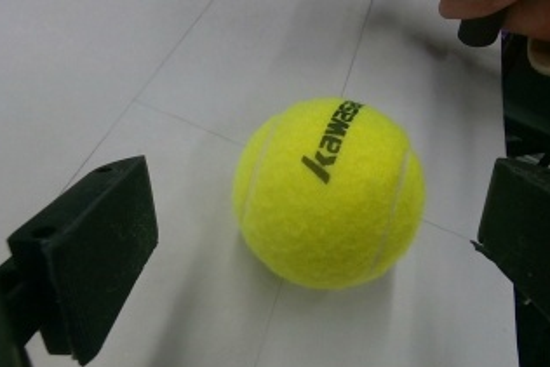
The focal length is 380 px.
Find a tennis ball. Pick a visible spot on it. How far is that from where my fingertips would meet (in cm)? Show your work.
Where the fingertips would meet: at (310, 192), depth ≈ 10.8 cm
Tennis ball: at (328, 186), depth ≈ 10.5 cm
Forward = object depth - fingertip depth = 10.5 - 10.8 = -0.3 cm
Right of the fingertips ≈ 0.5 cm
Down from the fingertips ≈ -0.1 cm
Distance = √(forward² + right² + down²) = √((-0.3)² + 0.5² + (-0.1)²) = 0.6 cm
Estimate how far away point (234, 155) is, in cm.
17.5
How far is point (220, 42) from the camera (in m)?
0.213
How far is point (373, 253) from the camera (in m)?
0.113
